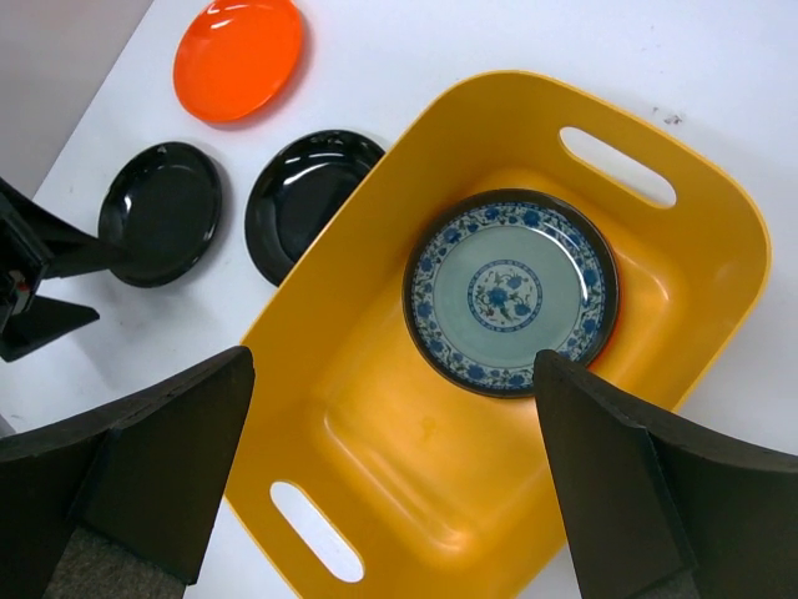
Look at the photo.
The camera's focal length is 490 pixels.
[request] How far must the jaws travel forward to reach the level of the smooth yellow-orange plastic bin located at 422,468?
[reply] 5.7 cm
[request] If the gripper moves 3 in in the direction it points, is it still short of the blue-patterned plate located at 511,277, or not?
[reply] yes
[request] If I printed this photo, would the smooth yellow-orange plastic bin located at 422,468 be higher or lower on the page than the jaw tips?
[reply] lower
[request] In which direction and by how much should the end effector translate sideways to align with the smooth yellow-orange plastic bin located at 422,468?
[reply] right by 1.5 cm
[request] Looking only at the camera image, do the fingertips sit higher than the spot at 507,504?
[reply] yes
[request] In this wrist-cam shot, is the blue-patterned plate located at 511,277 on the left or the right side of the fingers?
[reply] right
